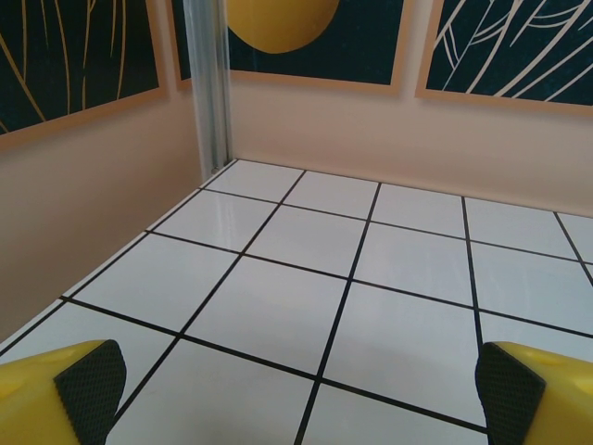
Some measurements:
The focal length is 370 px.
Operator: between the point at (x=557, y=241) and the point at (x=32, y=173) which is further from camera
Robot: The point at (x=557, y=241)
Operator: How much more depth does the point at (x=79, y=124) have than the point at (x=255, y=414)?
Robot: ~12 cm
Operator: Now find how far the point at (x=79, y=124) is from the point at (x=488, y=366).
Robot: ~36 cm
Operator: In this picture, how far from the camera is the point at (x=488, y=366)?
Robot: ~9 cm
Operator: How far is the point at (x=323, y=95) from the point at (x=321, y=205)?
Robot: ~15 cm
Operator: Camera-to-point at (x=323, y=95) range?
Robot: ~47 cm
